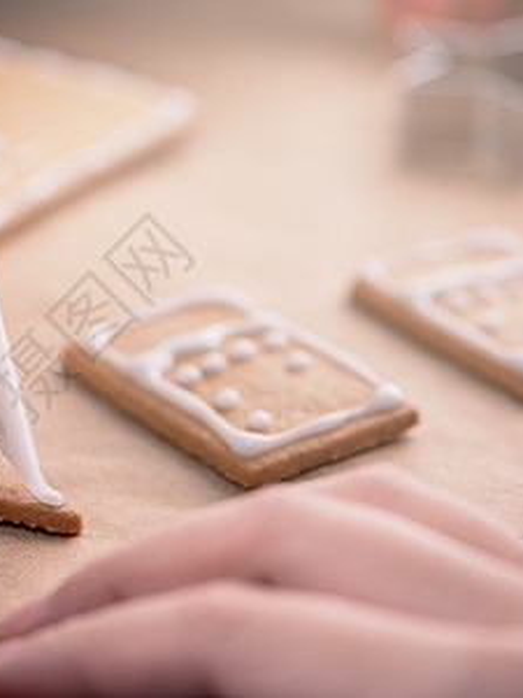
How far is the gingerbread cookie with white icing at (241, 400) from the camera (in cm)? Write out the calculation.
Edge pixels: (63, 358), (419, 418)
Real size ≈ 8.7 cm
Apparent size = √((419 - 63)² + (418 - 358)²) = 361 px
Focal length ≈ 1970 px
Distance from the camera = focal length × real size / apparent size = 1970 × 8.7 / 361 = 47.5 cm
